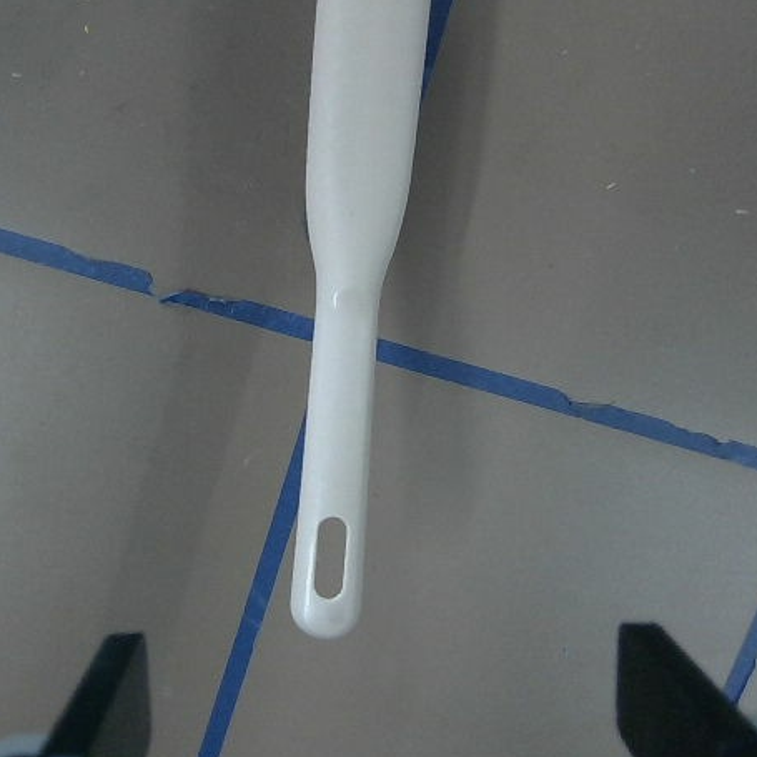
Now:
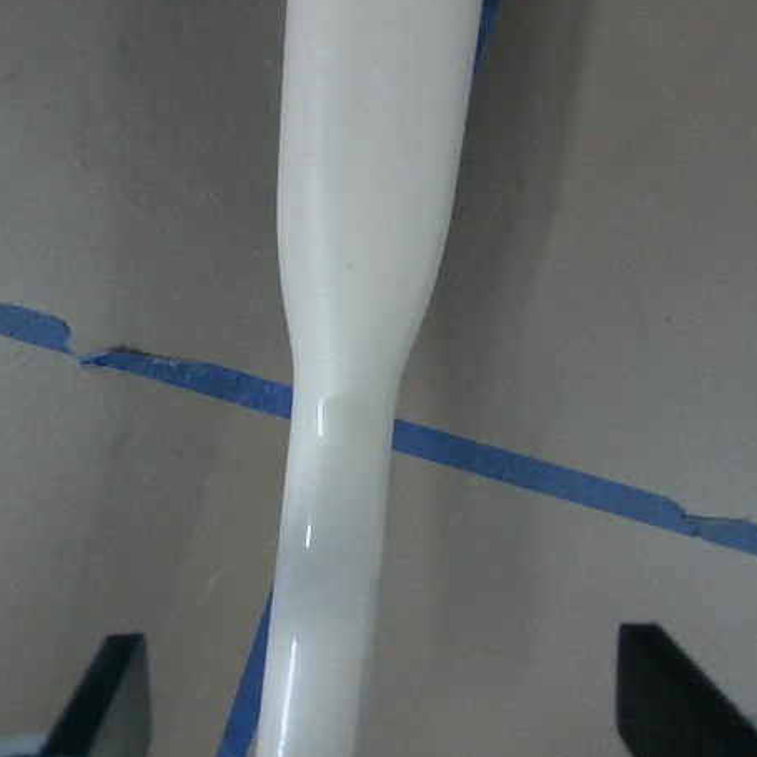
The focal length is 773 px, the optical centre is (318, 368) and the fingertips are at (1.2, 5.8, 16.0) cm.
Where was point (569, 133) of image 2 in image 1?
[482, 145]
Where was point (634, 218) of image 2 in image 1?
[525, 199]
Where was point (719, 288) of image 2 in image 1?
[582, 245]
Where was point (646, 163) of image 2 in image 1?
[531, 164]
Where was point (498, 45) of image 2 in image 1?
[435, 89]
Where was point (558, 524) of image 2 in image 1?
[486, 410]
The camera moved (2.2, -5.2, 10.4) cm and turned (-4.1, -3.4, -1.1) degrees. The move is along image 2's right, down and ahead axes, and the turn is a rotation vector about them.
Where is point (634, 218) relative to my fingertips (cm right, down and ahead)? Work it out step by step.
In image 1: (525, 199)
Lens distortion: small
Without the rotation = (525, 199) rotated by (4.1, 3.4, 1.1) degrees = (583, 141)
Parallax in y = 141 − 218 = -77 px
Pixels from centre = 141 − 368 = -227 px
Depth = (focal length × move down − pixels from centre × move ahead) ÷ parallax = (773 × (-5.2) − (-227) × 10.4) ÷ (-77) = (-4019.6 − (-2360.8)) ÷ (-77) = -1658.8 ÷ (-77) = 21.5 cm
Right of the camera = (x − centre x) × depth ÷ focal length = (634 − 318) × 21.5 ÷ 773 = 8.8 cm
Down from the camera = (y − centre y) × depth ÷ focal length = (218 − 368) × 21.5 ÷ 773 = -4.2 cm
From the fingertips = (right, down, depth) − fingertips = (8.8, -4.2, 21.5) − (1.2, 5.8, 16.0) = (7.6, -10.0, 5.5) cm
Would closing now pinch that exact spot? no
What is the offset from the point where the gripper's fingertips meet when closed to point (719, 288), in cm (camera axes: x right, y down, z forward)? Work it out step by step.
In image 1: (582, 245)
Lens distortion: small
Without the rotation = (582, 245) rotated by (4.1, 3.4, 1.1) degrees = (641, 190)
Parallax in y = 190 − 288 = -98 px
Pixels from centre = 190 − 368 = -178 px
Depth = (focal length × move down − pixels from centre × move ahead) ÷ parallax = (773 × (-5.2) − (-178) × 10.4) ÷ (-98) = (-4019.6 − (-1851.2)) ÷ (-98) = -2168.4 ÷ (-98) = 22.1 cm
Right of the camera = (x − centre x) × depth ÷ focal length = (719 − 318) × 22.1 ÷ 773 = 11.5 cm
Down from the camera = (y − centre y) × depth ÷ focal length = (288 − 368) × 22.1 ÷ 773 = -2.3 cm
From the fingertips = (right, down, depth) − fingertips = (11.5, -2.3, 22.1) − (1.2, 5.8, 16.0) = (10.3, -8.1, 6.1) cm
Would closing now pinch that exact spot? no
